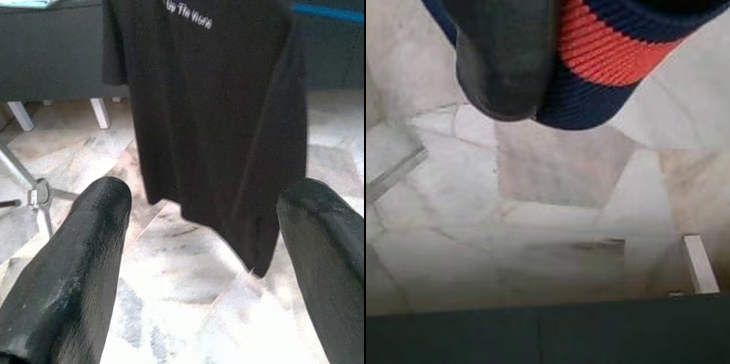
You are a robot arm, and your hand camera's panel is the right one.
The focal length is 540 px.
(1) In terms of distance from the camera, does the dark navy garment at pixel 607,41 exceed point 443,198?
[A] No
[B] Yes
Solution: A
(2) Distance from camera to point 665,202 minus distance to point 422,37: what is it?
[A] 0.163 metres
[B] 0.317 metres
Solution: B
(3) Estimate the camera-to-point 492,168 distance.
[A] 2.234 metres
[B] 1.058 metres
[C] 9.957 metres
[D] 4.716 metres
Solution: B
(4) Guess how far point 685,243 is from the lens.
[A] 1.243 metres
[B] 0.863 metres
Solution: A
